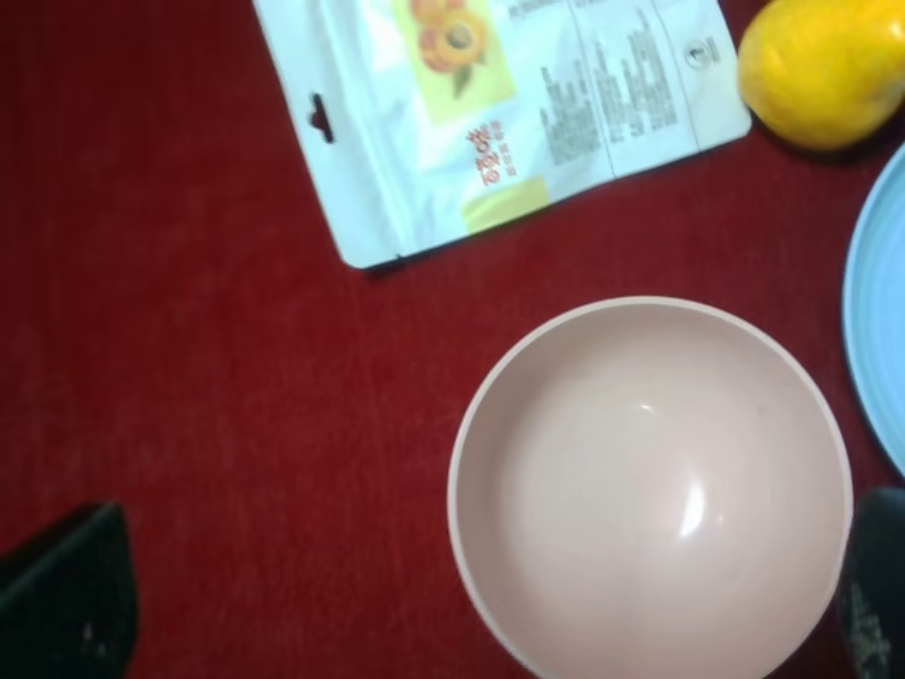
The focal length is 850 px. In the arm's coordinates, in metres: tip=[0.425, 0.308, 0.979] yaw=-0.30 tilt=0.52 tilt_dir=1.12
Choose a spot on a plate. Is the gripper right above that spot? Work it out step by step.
Plate: at (876, 310)
Going straight down, the gripper lands at: (419, 474)
Error right in the image ≈ 0.206 m
Error up in the image ≈ 0.071 m
Image right, in the arm's axes = (cos(yaw), sin(yaw)) = (cos(-0.30), sin(-0.30)) = (0.955, -0.296)
Image up, in the arm's axes = (-sin(yaw), cos(yaw)) = (0.296, 0.955)
Move = error right × image right + error up × image up = 0.206 × (0.955, -0.296) + 0.071 × (0.296, 0.955) = (0.218, 0.007) m
Target = tip + move = (0.425, 0.308) + (0.218, 0.007) = (0.643, 0.315) m
Length of the move = √(0.218² + 0.007²) = 0.218 m
Lined up (within 0.02 m)? 0.218 ≥ 0.02, so no
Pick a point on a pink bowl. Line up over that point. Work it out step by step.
Pink bowl: at (651, 488)
Going straight down, the gripper lands at: (419, 474)
Error right in the image ≈ 0.102 m
Error up in the image ≈ -0.007 m
Image right, in the arm's axes = (cos(yaw), sin(yaw)) = (cos(-0.30), sin(-0.30)) = (0.955, -0.296)
Image up, in the arm's axes = (-sin(yaw), cos(yaw)) = (0.296, 0.955)
Move = error right × image right + error up × image up = 0.102 × (0.955, -0.296) + (-0.007) × (0.296, 0.955) = (0.095, -0.037) m
Target = tip + move = (0.425, 0.308) + (0.095, -0.037) = (0.520, 0.271) m
Length of the move = √(0.095² + (-0.037)²) = 0.102 m
Lined up before the move (within 0.02 m)? 0.102 ≥ 0.02, so no
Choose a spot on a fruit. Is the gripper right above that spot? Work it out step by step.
Fruit: at (829, 62)
Going straight down, the gripper lands at: (419, 474)
Error right in the image ≈ 0.164 m
Error up in the image ≈ 0.165 m
Image right, in the arm's axes = (cos(yaw), sin(yaw)) = (cos(-0.30), sin(-0.30)) = (0.955, -0.296)
Image up, in the arm's axes = (-sin(yaw), cos(yaw)) = (0.296, 0.955)
Move = error right × image right + error up × image up = 0.164 × (0.955, -0.296) + 0.165 × (0.296, 0.955) = (0.205, 0.109) m
Target = tip + move = (0.425, 0.308) + (0.205, 0.109) = (0.630, 0.417) m
Length of the move = √(0.205² + 0.109²) = 0.232 m
Lined up (within 0.02 m)? 0.232 ≥ 0.02, so no
